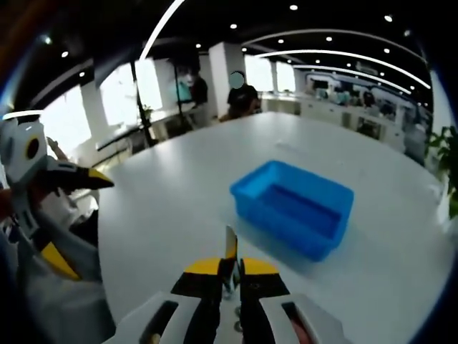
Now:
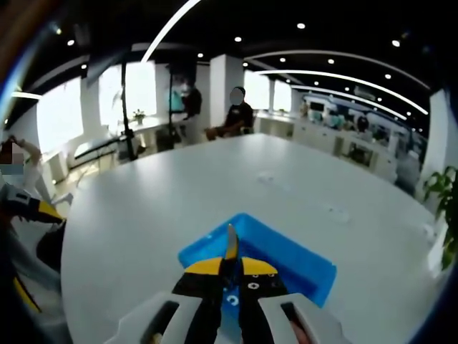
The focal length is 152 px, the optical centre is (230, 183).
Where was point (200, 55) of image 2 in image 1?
[197, 46]
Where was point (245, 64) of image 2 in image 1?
[244, 49]
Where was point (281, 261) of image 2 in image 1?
[308, 197]
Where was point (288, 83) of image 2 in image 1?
[289, 63]
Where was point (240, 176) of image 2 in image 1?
[260, 144]
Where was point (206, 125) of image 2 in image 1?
[214, 111]
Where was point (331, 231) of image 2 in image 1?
[344, 179]
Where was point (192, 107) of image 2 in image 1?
[198, 96]
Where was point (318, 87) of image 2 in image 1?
[319, 65]
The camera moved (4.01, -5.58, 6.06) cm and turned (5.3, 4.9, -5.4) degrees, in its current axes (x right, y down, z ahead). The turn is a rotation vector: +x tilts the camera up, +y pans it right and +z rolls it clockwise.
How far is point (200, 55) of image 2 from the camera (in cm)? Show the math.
In image 1: (197, 46)
Lens distortion: too large to triangulate
Depth by eye: about 284.7 cm
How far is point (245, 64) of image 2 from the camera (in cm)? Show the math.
In image 1: (244, 49)
Lens distortion: too large to triangulate
Depth by eye: about 349.4 cm
